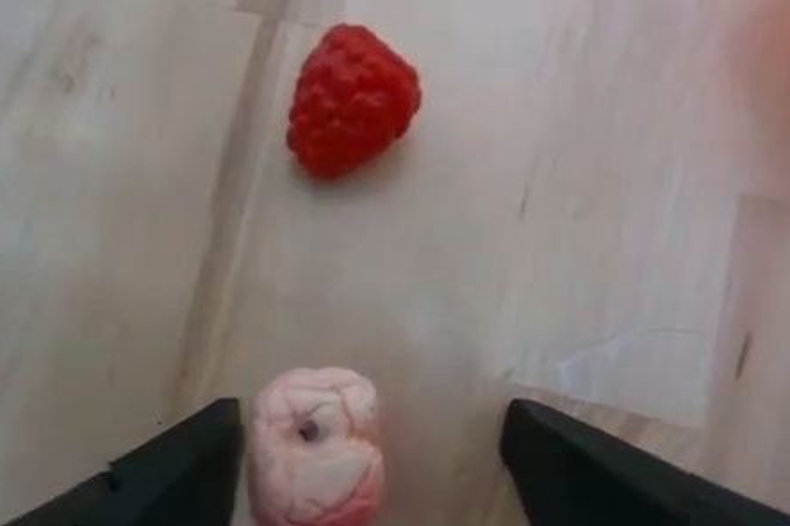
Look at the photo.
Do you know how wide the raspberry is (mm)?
28 mm
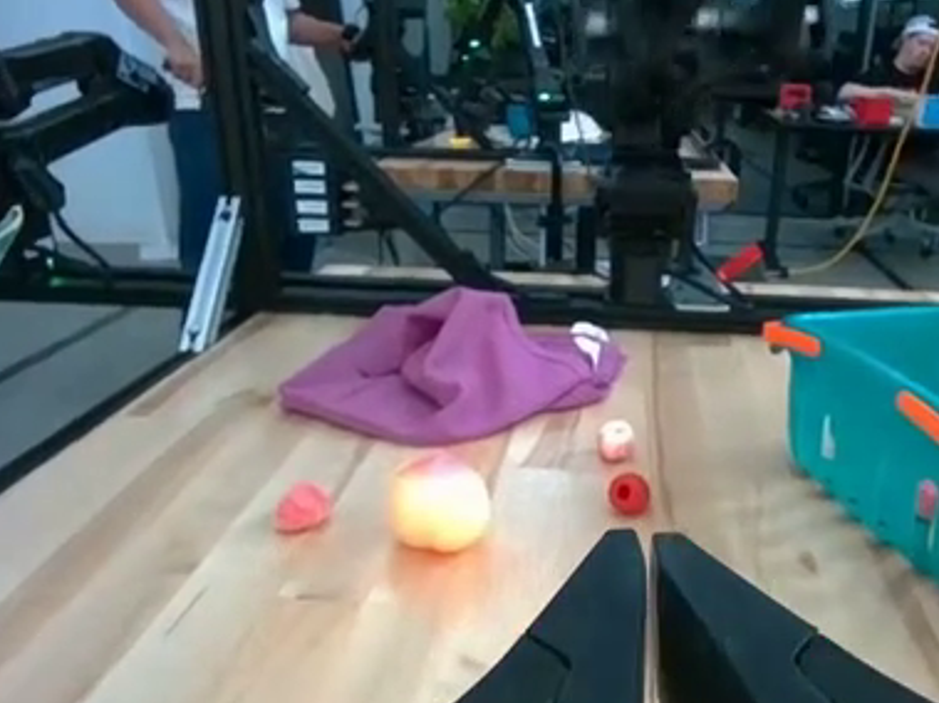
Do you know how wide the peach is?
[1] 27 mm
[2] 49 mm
[2]
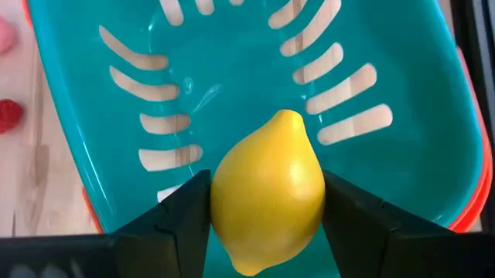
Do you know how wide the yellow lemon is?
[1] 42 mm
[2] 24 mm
[1]
